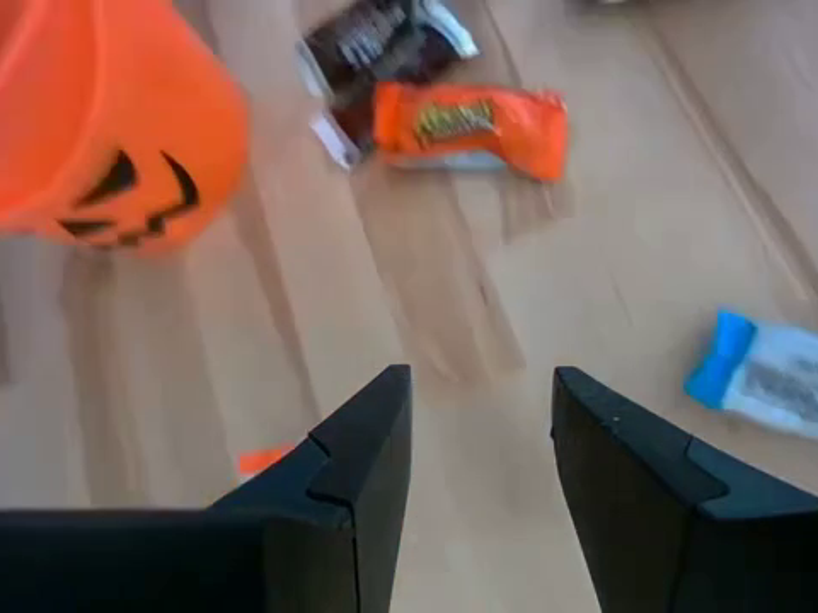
A person facing toward the camera: which side of the orange wrapper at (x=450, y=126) is the orange cup on for them, right or left?
Answer: right
Which way in the image would the orange wrapper need to slide to cover the orange cup, left or right?
Answer: left
